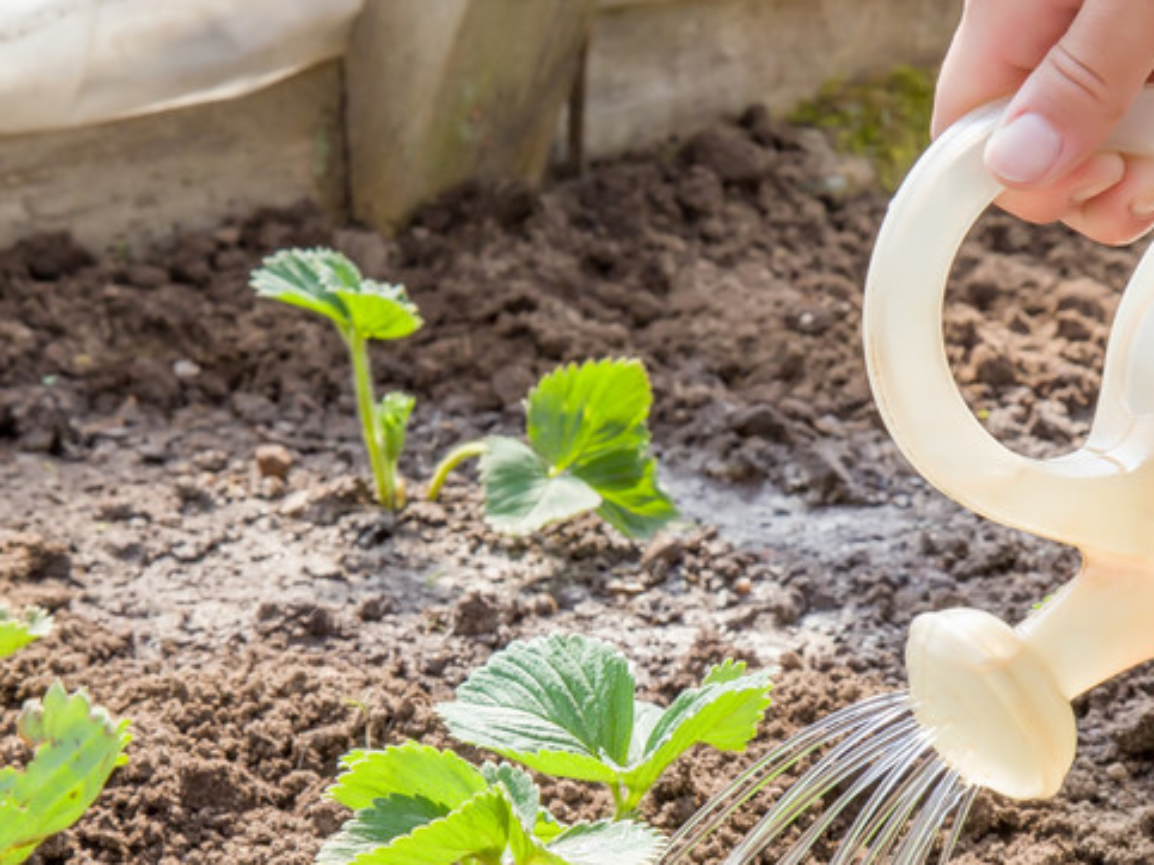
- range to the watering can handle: 103.8 cm.
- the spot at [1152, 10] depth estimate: 106.4 cm.
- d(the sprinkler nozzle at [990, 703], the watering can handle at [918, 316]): 12.9 cm.
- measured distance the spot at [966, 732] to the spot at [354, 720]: 40.4 cm.
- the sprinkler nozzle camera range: 107.0 cm.
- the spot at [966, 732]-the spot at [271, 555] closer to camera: The spot at [966, 732].
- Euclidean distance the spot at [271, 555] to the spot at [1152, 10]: 65.6 cm.
